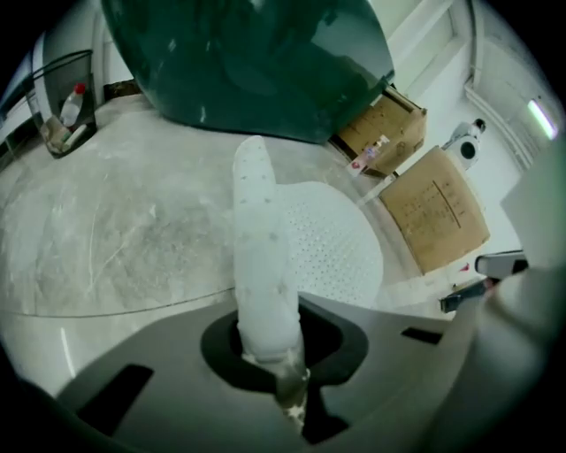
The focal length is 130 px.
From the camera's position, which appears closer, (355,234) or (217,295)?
(217,295)

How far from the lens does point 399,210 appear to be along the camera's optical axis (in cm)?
60.2

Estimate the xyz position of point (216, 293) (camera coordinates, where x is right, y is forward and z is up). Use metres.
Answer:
(-0.090, 0.159, -0.091)

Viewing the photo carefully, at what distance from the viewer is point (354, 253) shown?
32.2 centimetres

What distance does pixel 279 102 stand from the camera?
30.8 cm

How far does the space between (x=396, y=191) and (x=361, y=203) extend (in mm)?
337

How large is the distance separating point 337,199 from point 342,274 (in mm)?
249

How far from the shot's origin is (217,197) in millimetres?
232

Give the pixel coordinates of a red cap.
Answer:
[80,89]

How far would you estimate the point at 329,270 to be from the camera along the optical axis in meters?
0.260

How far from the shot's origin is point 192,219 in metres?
0.190

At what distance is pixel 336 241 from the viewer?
31.3 centimetres

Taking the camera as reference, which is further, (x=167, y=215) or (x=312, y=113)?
(x=312, y=113)

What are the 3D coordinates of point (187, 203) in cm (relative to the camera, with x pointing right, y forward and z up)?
(-16.3, 20.0, 3.9)

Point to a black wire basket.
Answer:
(53,88)

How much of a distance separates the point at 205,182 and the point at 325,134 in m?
0.611

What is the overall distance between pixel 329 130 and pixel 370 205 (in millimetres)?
408

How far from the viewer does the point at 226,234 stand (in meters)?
0.206

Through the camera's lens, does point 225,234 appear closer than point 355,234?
Yes
